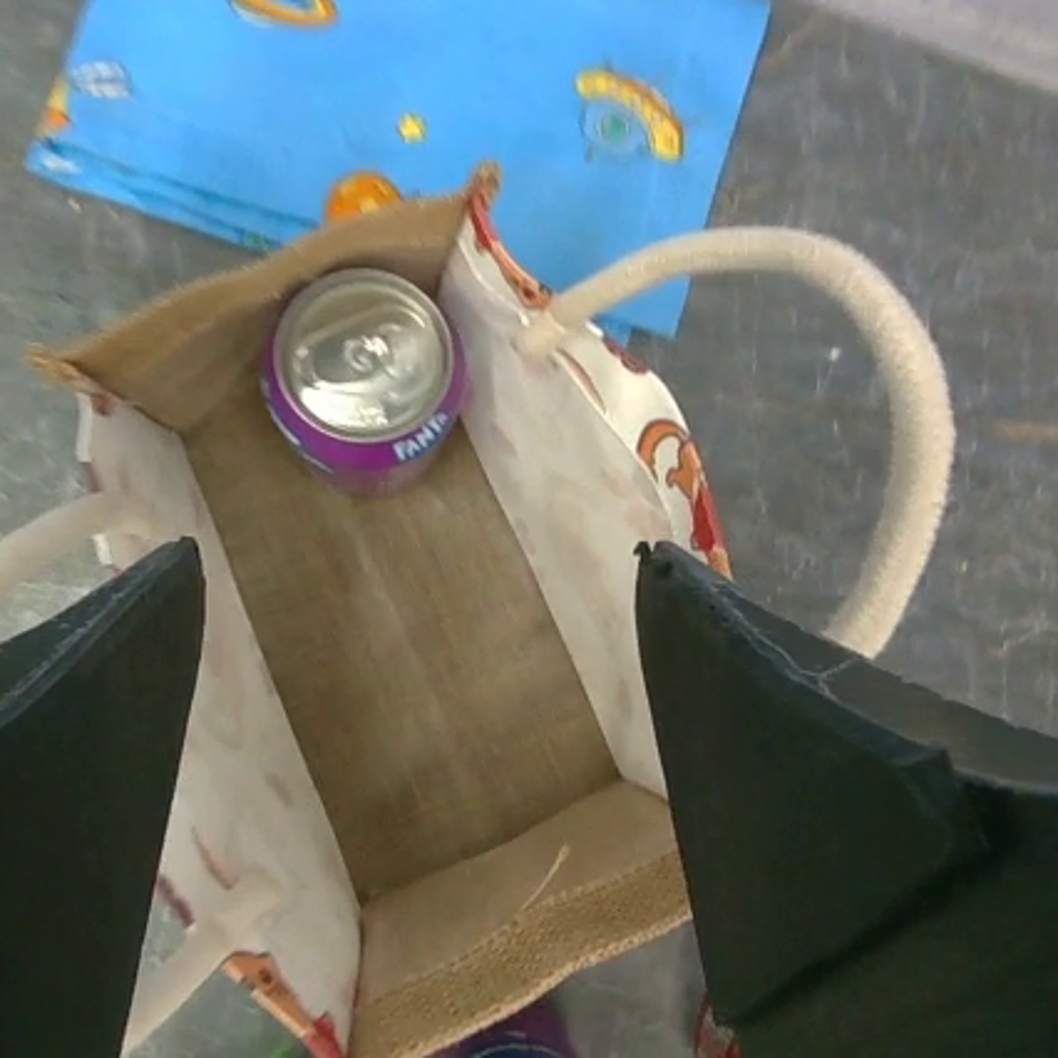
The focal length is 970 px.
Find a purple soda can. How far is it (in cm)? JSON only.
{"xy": [361, 371], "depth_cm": 29.6}
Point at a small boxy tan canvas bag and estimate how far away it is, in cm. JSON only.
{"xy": [560, 507], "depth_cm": 34.6}
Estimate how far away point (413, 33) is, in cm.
42.6
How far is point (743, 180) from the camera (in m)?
0.435
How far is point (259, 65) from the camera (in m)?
0.418
